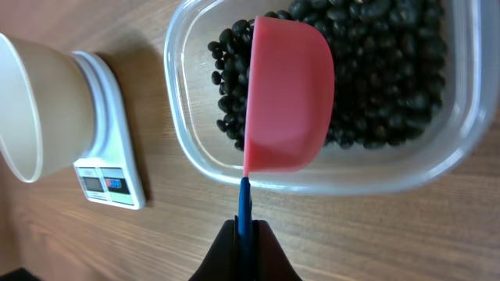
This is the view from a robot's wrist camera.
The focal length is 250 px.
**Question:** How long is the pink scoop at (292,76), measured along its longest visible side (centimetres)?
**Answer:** Approximately 6.4cm.

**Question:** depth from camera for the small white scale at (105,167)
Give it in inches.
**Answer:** Approximately 13.8in.

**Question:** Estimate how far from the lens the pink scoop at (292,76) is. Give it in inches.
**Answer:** Approximately 3.9in.

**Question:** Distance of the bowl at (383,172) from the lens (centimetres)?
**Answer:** Approximately 11.0cm.

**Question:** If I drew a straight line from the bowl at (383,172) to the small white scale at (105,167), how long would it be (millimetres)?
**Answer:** Approximately 352mm.

